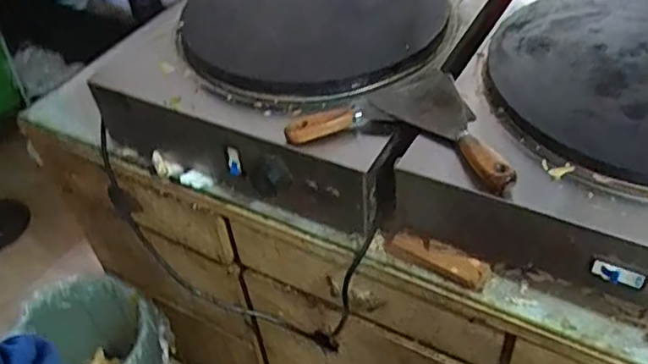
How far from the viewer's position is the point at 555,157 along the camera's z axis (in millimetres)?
627

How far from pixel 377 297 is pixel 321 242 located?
0.337ft

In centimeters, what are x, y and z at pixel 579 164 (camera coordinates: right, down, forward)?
(26.1, -1.8, 61.4)

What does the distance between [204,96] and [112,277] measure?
23.48 inches

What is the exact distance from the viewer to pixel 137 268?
3.767 feet

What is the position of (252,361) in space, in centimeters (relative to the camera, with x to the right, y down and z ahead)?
(-14.2, 35.7, 119.0)

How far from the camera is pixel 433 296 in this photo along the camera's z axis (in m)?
0.720

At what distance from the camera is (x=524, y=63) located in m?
0.717

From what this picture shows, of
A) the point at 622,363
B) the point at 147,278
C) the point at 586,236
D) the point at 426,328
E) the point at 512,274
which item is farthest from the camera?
the point at 147,278

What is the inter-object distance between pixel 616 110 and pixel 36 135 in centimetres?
80.7

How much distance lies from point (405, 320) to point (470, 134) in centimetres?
29.6

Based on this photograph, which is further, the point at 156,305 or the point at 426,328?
the point at 156,305

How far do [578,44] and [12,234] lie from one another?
1.561 meters

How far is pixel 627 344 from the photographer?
633 mm

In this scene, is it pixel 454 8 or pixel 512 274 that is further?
pixel 454 8

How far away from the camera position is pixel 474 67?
29.81 inches

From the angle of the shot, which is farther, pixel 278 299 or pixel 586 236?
pixel 278 299

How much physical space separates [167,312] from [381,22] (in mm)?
822

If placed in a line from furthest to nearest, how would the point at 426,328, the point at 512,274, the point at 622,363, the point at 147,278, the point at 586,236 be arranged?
1. the point at 147,278
2. the point at 426,328
3. the point at 512,274
4. the point at 622,363
5. the point at 586,236

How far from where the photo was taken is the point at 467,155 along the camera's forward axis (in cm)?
63.0

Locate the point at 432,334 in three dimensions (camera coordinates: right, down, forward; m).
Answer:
(0.145, 0.203, 0.799)

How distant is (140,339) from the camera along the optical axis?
1.131 metres

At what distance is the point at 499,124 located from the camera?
2.207 ft
